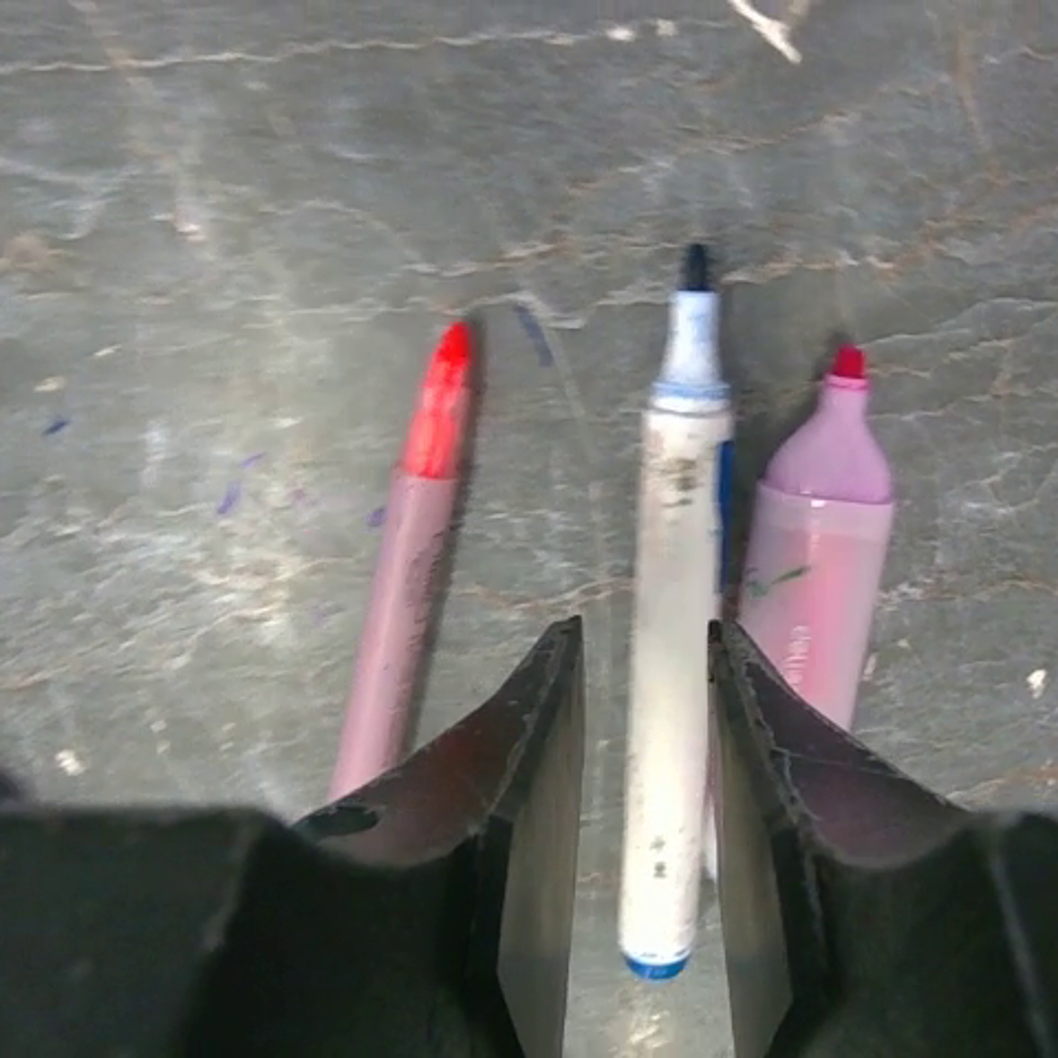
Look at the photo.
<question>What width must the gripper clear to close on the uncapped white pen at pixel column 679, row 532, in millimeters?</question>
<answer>approximately 14 mm</answer>
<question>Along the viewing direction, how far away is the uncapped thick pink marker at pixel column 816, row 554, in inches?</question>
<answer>approximately 6.3 in</answer>
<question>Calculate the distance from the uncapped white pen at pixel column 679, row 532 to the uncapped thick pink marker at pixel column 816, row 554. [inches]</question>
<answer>approximately 0.9 in</answer>
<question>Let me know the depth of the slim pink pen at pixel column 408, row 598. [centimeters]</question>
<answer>approximately 17.6 cm</answer>
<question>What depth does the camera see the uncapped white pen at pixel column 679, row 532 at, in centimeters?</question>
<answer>approximately 16.0 cm</answer>
